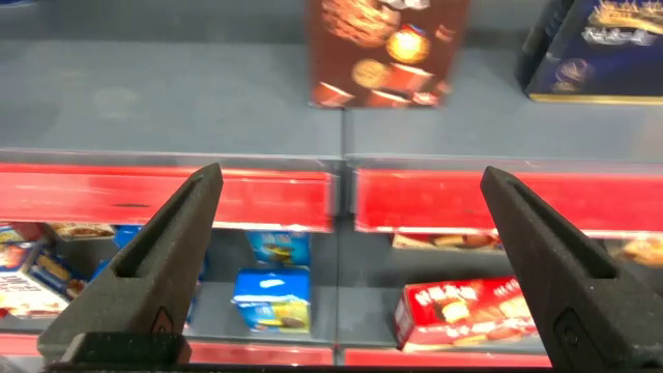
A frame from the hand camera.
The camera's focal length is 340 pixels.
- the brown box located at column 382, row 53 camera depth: 21.4 centimetres
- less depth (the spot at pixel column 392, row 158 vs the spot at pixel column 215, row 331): the spot at pixel column 392, row 158
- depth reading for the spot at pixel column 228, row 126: 23.6 centimetres
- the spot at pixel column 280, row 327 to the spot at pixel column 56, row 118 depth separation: 29.8 centimetres
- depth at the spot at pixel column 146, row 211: 22.8 centimetres
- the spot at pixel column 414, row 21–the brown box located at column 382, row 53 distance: 2.6 centimetres
